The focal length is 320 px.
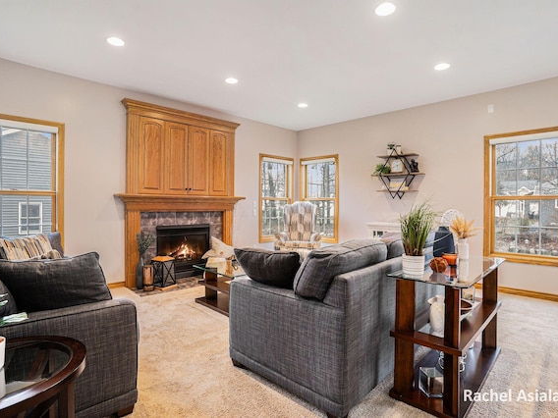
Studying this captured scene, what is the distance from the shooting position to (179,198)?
15.7 feet

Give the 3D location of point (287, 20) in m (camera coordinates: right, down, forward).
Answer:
(0.07, -1.58, 2.72)

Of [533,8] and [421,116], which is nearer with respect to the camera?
[533,8]

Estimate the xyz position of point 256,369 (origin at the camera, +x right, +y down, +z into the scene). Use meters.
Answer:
(-0.14, 1.04, 2.10)

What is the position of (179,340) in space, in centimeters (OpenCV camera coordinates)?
(-84, 111, 271)

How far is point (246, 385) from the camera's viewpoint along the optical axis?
6.71 feet

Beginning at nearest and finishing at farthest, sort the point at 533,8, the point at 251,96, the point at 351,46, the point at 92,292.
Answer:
1. the point at 92,292
2. the point at 533,8
3. the point at 351,46
4. the point at 251,96

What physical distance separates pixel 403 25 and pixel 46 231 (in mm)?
4408

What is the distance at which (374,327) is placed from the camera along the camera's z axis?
74.3 inches

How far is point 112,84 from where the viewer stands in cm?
420

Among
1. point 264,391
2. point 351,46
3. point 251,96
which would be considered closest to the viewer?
point 264,391

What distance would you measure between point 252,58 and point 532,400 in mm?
3578

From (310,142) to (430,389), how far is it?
5269 millimetres

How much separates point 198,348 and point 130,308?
107cm

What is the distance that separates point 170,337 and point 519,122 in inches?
189

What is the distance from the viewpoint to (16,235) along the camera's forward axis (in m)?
3.67

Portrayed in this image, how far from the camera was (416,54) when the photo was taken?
3350 millimetres

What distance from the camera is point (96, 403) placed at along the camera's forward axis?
1.55m

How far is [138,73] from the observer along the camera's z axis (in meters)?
3.81

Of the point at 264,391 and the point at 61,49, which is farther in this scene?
the point at 61,49

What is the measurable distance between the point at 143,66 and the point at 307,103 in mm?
2424

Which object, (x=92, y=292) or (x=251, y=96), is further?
(x=251, y=96)

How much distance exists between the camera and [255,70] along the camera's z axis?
148 inches
